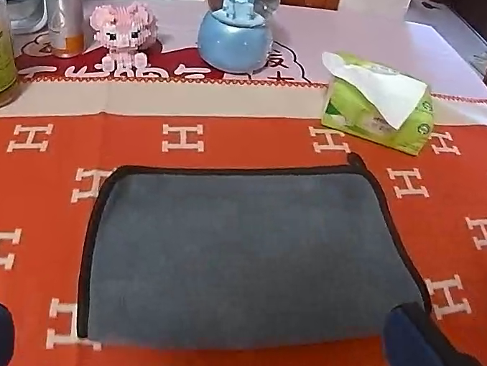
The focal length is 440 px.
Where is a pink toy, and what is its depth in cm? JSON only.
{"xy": [126, 29], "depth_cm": 54.0}
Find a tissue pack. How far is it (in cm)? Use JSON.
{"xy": [350, 113], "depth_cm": 49.2}
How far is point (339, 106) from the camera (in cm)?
49.3
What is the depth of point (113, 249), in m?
0.376
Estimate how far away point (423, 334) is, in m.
0.092
